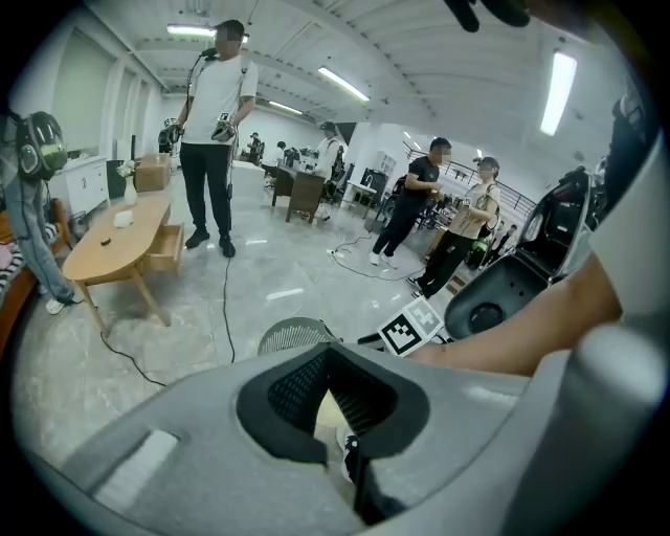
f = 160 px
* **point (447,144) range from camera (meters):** 1.20
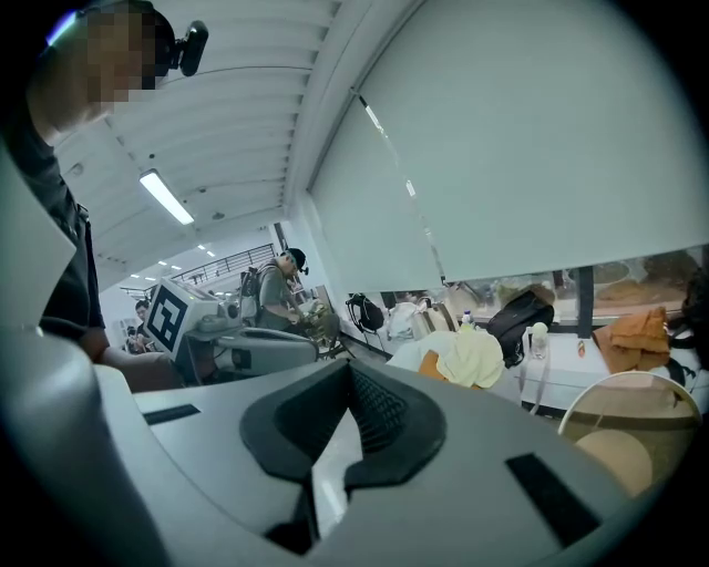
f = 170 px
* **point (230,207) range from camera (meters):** 2.49
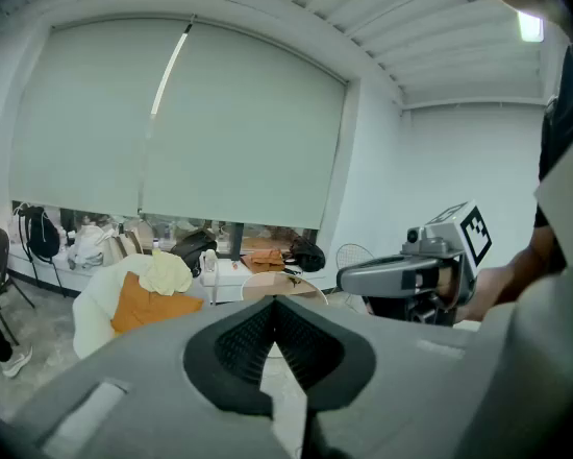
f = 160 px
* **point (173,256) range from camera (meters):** 0.94
